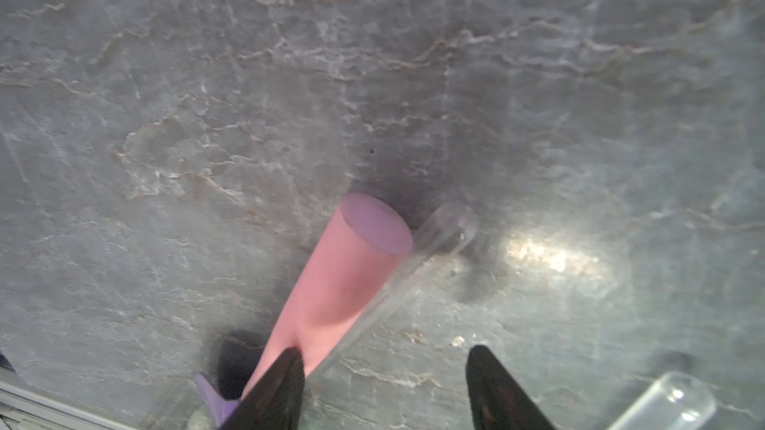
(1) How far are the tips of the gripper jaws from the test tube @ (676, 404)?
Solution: That's about 116 millimetres.
